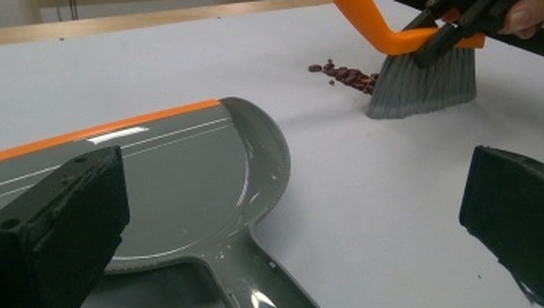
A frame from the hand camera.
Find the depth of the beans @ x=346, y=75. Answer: I'd say 37.5cm.
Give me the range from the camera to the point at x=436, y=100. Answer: The point at x=436, y=100 sits about 34.6cm away.
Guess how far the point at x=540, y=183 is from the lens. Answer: Close to 7.1cm.
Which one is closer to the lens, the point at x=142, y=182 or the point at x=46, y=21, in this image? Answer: The point at x=142, y=182, by the look of it.
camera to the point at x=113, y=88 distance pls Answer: Somewhere near 29.0cm.
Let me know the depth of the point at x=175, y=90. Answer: I'd say 30.2cm.
